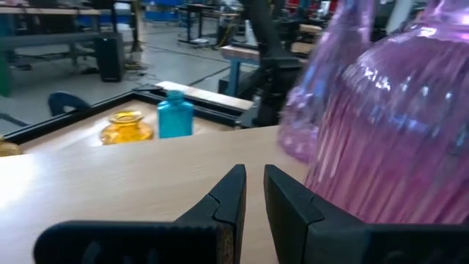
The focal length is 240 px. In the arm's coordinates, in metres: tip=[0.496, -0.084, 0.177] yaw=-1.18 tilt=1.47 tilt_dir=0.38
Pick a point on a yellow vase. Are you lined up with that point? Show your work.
Yellow vase: at (127, 130)
Going straight down, the gripper lands at: (246, 236)
Offset right in the image ~ -0.155 m
Offset up in the image ~ 0.213 m
Image right, in the arm's axes = (cos(yaw), sin(yaw)) = (cos(-1.18), sin(-1.18)) = (0.381, -0.925)
Image up, in the arm's axes = (-sin(yaw), cos(yaw)) = (0.925, 0.381)
Move = offset right * image right + offset up * image up = -0.155 * (0.381, -0.925) + 0.213 * (0.925, 0.381) = (0.138, 0.225) m
Target = tip + move = (0.496, -0.084) + (0.138, 0.225) = (0.634, 0.141) m
Distance to move = sqrt(0.138**2 + 0.225**2) = 0.264 m
Lined up (within 0.02 m)? 0.264 >= 0.02, so no
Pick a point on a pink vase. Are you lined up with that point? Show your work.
Pink vase: at (344, 41)
Going straight down, the gripper lands at: (246, 236)
Offset right in the image ~ 0.059 m
Offset up in the image ~ 0.089 m
Image right, in the arm's axes = (cos(yaw), sin(yaw)) = (cos(-1.18), sin(-1.18)) = (0.381, -0.925)
Image up, in the arm's axes = (-sin(yaw), cos(yaw)) = (0.925, 0.381)
Move = offset right * image right + offset up * image up = 0.059 * (0.381, -0.925) + 0.089 * (0.925, 0.381) = (0.105, -0.021) m
Target = tip + move = (0.496, -0.084) + (0.105, -0.021) = (0.601, -0.105) m
Distance to move = sqrt(0.105**2 + (-0.021)**2) = 0.107 m
Lined up (within 0.02 m)? 0.107 >= 0.02, so no
